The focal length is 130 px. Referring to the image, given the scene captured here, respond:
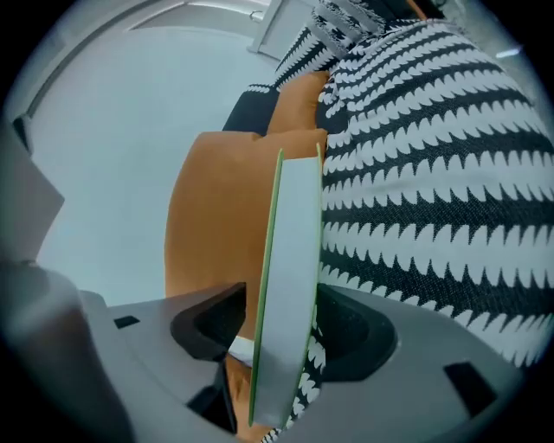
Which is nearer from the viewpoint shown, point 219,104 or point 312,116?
point 312,116

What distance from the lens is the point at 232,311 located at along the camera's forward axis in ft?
0.232

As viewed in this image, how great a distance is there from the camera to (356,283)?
136 mm

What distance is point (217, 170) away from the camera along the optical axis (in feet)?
0.817

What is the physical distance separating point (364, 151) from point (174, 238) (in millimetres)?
419

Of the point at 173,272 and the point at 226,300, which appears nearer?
the point at 226,300

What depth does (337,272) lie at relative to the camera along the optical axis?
166 mm

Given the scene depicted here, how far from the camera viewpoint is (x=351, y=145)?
0.189 metres

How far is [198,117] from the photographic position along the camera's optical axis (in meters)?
0.406

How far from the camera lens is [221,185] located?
9.39 inches

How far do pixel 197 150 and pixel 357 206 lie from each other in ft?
1.263

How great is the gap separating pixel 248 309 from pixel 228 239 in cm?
13.1

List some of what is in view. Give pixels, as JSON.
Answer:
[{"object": "white wall", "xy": [113, 146]}]

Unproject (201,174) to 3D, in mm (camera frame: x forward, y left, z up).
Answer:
(265, 174, 106)

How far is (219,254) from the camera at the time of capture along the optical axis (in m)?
0.223

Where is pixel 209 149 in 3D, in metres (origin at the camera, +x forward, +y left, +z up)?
(0.275, 0.166, 0.175)

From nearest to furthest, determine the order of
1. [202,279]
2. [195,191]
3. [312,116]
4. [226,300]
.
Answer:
[226,300] → [202,279] → [195,191] → [312,116]

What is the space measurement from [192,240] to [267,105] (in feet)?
1.693
